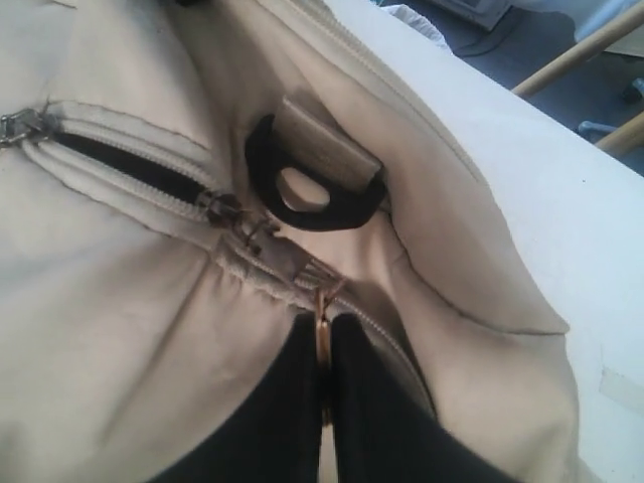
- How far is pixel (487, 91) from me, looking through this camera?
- 511 millimetres.
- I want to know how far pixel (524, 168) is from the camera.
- 465 millimetres.
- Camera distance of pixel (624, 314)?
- 410 millimetres.
